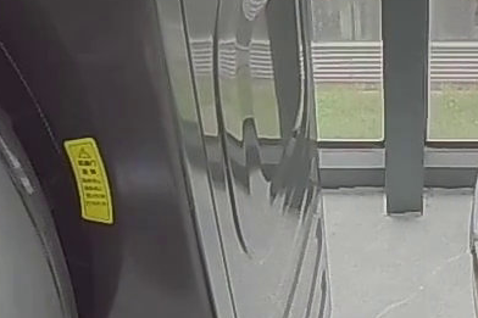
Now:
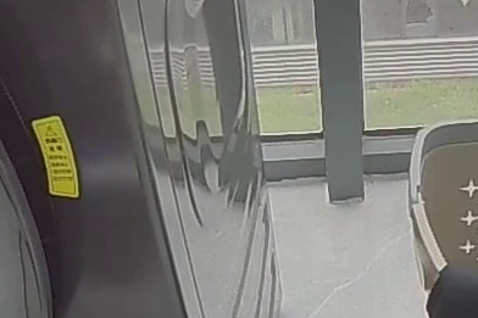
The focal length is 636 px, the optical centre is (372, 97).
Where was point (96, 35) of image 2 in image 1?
[138, 40]
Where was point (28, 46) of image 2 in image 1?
[64, 53]
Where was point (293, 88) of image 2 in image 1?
[357, 86]
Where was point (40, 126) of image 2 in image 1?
[73, 146]
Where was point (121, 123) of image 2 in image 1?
[159, 134]
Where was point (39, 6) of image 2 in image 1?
[78, 8]
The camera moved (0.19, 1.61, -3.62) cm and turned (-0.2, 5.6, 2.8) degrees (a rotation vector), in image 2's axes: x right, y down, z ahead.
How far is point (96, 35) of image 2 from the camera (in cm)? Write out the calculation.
Match in image 1: (138, 40)
Lens distortion: too large to triangulate
Depth by eye ≈ 31.7 cm
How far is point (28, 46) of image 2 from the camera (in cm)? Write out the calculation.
Match in image 1: (64, 53)
Lens distortion: too large to triangulate
Depth by eye ≈ 31.7 cm
